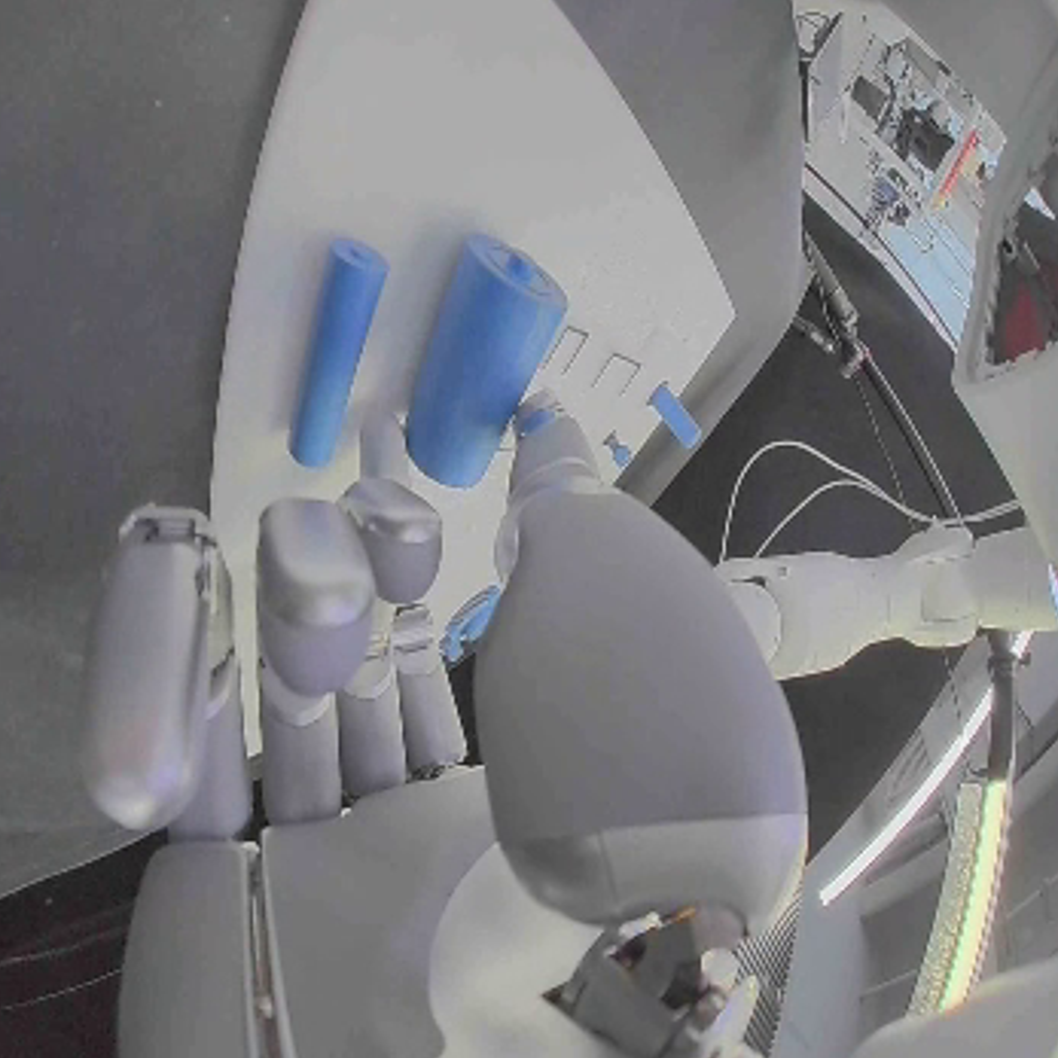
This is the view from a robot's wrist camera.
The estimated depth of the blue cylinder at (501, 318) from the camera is 10.5 cm.
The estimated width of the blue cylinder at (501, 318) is 3.1 cm.
